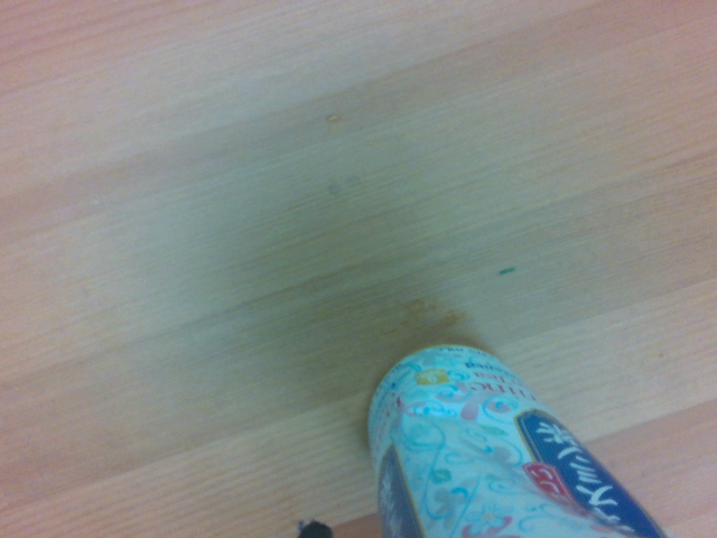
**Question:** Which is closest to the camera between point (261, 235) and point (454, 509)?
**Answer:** point (454, 509)

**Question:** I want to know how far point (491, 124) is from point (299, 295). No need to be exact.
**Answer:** ~8 centimeters

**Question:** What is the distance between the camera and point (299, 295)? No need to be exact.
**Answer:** ~22 centimeters

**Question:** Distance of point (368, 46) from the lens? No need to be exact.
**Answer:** ~21 centimeters

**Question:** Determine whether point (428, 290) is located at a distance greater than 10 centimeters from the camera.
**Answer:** yes

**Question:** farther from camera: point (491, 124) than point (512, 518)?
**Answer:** yes

